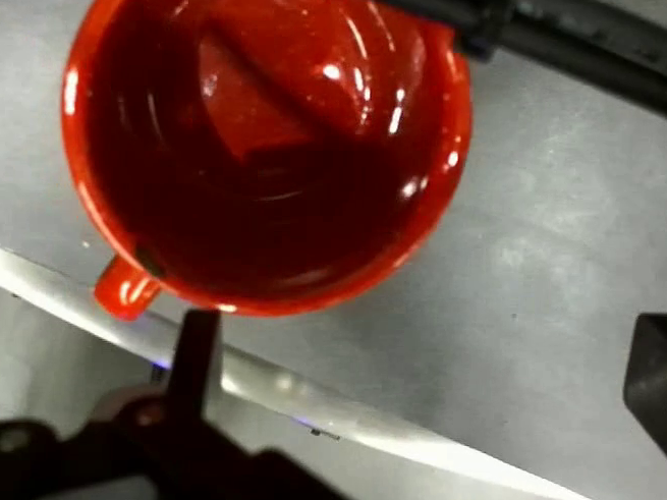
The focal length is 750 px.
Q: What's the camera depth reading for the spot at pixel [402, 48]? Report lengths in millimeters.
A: 182
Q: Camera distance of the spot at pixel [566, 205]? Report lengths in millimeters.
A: 266
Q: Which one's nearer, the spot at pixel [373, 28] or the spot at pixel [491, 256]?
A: spot at pixel [373, 28]
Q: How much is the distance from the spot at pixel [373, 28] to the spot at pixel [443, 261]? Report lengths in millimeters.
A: 102
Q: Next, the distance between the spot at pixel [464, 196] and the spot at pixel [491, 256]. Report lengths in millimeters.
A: 25
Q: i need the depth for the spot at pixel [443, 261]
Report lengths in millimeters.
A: 268
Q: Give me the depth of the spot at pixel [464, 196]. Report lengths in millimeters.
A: 261
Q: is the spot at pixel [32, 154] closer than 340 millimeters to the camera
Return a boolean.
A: true
